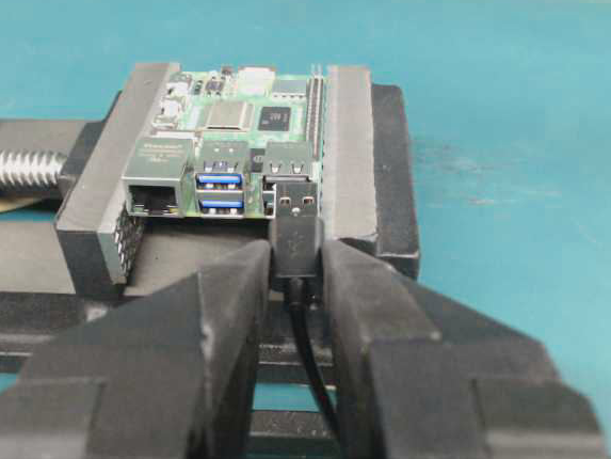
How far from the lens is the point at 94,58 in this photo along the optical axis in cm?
40.5

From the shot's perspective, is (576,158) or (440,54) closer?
(576,158)

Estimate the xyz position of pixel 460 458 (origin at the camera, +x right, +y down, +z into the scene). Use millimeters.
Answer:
(17, 26, 77)

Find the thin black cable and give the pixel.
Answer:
[304,338]

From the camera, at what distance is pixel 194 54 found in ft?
1.339

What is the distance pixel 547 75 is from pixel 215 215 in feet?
0.862

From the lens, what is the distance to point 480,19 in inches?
17.50

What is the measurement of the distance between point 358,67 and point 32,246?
0.139m

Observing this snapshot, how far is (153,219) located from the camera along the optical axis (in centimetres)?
24.1

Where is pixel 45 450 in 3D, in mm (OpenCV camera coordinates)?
(-29, 25, 78)

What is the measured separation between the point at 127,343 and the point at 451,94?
0.314 meters

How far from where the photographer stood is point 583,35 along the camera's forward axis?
0.428 m

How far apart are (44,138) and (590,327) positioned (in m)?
0.222

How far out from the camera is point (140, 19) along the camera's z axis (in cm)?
44.6

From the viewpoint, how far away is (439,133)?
1.123 ft

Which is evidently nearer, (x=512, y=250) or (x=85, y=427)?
(x=85, y=427)

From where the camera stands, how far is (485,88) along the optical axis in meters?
0.378

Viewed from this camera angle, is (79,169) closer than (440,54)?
Yes

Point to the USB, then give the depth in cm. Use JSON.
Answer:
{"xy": [294, 235], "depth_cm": 17.0}
